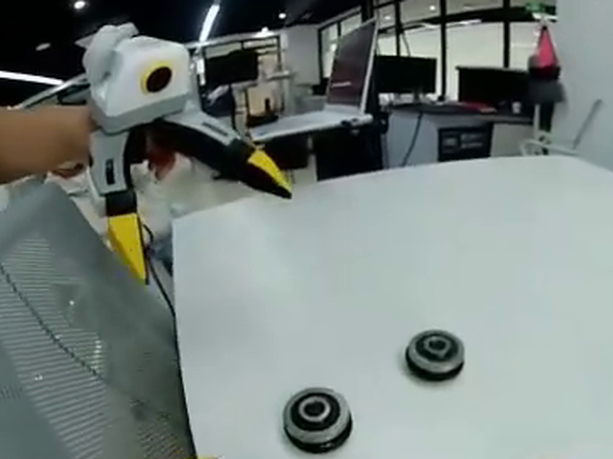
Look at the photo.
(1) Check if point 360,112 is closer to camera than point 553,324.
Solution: no
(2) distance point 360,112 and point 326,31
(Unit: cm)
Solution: 521.1 cm
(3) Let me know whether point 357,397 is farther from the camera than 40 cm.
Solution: no
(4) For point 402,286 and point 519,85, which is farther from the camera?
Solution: point 519,85
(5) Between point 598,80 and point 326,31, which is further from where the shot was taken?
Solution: point 326,31
